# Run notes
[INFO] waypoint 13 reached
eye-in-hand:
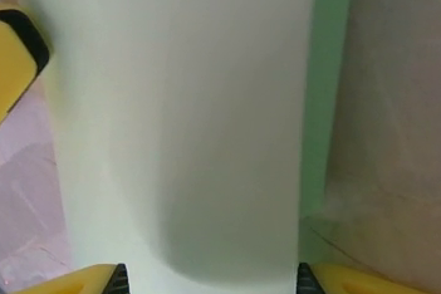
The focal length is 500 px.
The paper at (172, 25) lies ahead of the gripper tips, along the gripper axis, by 1 inch.
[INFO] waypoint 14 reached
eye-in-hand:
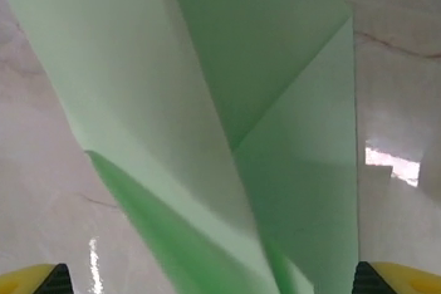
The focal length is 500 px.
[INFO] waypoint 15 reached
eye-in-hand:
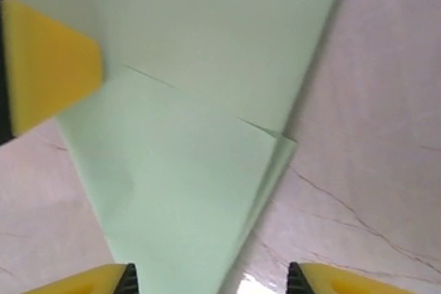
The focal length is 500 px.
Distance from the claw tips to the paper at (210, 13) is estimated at 4 inches.
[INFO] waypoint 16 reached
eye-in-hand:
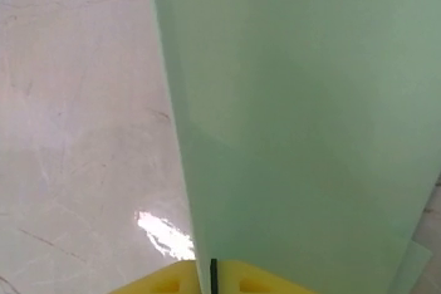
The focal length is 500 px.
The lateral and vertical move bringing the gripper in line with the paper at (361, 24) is 1 inch to the right and 2 inches up.
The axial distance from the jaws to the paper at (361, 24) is 1 inch.
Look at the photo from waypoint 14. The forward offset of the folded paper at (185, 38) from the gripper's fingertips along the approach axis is 2 inches.
